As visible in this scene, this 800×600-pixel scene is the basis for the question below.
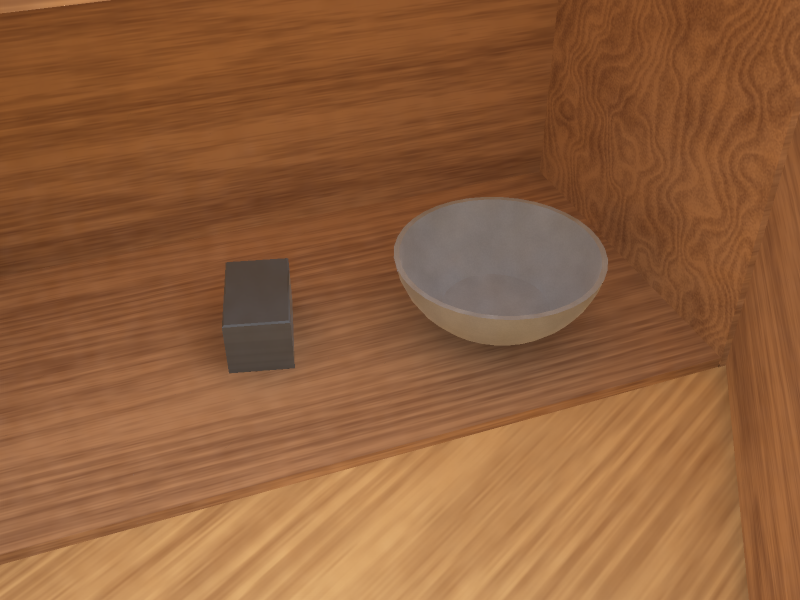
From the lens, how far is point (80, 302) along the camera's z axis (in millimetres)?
513

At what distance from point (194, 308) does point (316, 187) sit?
117 mm

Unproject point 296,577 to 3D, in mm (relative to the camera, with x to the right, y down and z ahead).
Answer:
(-43, 115, 377)

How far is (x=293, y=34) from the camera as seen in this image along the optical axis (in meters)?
0.51

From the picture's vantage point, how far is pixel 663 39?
1.520ft

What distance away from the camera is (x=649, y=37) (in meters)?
0.47

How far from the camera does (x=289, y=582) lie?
0.38 meters

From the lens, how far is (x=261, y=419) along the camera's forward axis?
440mm

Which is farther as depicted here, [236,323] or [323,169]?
[323,169]

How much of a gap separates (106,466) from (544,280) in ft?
0.83

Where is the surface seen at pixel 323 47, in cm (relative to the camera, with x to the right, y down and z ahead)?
(-4.4, -14.4, 51.9)

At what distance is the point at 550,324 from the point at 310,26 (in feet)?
0.71

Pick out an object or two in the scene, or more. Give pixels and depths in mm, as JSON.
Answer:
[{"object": "block", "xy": [258, 316], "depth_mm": 452}]

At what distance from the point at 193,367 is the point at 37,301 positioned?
0.11 metres

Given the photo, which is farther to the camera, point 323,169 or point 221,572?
point 323,169

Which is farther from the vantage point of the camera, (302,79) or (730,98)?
(302,79)

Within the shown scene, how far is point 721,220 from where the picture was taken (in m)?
0.45

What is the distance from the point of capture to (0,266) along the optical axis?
52.9 centimetres
